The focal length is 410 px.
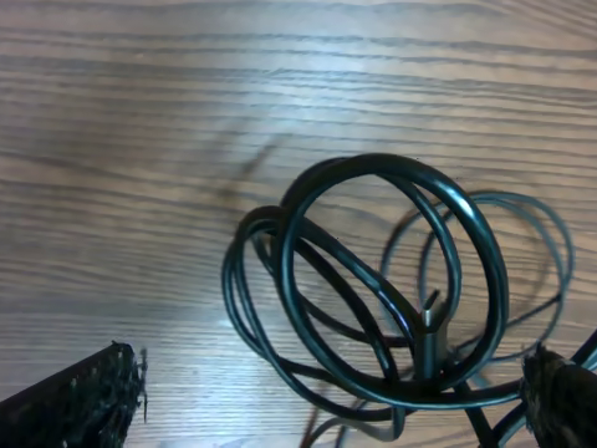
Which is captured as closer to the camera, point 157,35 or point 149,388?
point 157,35

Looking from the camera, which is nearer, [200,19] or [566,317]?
[200,19]

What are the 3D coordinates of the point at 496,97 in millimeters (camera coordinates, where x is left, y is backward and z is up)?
(-120, -232, 76)

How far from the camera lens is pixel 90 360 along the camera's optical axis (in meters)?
0.088

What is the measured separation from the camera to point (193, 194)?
8.56 inches

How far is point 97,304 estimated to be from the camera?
0.224 meters

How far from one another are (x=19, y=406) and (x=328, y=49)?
195mm

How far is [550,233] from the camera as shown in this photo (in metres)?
0.265

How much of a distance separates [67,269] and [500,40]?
0.268 meters

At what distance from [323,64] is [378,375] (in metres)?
0.199

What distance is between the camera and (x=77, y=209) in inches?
8.26

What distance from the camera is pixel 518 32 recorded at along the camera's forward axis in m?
0.224

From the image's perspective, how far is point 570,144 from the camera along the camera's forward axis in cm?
24.9

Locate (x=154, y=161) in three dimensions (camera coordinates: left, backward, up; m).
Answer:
(0.071, -0.210, 0.031)

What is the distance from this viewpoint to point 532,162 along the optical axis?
0.248 meters

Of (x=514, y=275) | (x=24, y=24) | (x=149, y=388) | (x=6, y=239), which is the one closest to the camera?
(x=24, y=24)

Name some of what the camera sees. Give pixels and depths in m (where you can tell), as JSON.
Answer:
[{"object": "thin black flexible cables", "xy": [370, 162]}, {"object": "brown wood-grain table", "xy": [87, 148], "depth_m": 0.203}]

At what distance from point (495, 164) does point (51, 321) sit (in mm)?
268
